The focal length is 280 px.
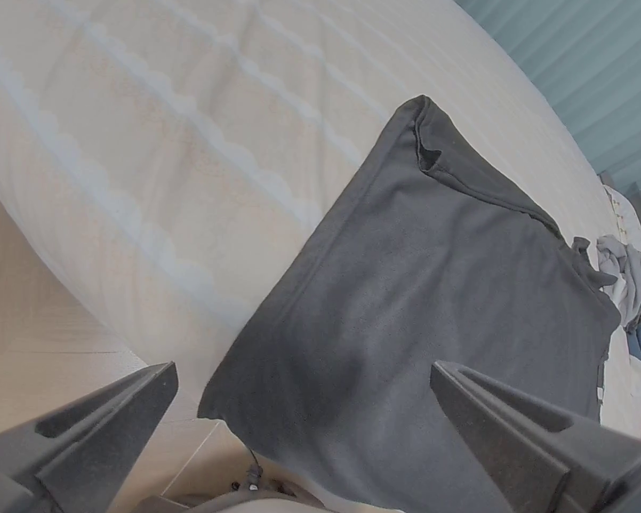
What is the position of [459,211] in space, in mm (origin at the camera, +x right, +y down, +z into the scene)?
(131, -40, 243)

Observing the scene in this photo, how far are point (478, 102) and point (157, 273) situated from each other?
1.671 feet

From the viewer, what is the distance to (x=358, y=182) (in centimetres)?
20.2

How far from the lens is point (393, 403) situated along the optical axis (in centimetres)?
16.7

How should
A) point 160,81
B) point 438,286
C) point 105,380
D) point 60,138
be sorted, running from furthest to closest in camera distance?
1. point 105,380
2. point 438,286
3. point 160,81
4. point 60,138

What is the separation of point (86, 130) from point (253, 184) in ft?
0.36

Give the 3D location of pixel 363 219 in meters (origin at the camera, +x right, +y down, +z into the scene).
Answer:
(0.031, -0.025, 0.192)

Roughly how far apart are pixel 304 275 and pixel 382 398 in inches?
3.64

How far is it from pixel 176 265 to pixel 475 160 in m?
0.32

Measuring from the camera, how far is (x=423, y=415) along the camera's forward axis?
17.5 centimetres

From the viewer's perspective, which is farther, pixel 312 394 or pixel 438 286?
pixel 438 286

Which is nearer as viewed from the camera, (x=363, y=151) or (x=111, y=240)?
(x=111, y=240)

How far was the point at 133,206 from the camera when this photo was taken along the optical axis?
12.8cm

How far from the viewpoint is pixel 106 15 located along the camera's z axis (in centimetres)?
13.7

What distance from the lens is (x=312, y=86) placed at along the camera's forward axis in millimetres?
214

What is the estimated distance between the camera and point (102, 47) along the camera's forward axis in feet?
0.43

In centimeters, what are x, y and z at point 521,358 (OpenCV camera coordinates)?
(19.9, 10.2, 23.3)

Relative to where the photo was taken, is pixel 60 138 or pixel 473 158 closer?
pixel 60 138

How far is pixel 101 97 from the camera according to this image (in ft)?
0.42

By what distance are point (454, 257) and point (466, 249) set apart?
0.02 m

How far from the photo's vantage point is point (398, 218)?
8.06 inches

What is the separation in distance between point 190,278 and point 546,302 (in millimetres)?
379

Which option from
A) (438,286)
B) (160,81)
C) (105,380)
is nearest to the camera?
(160,81)
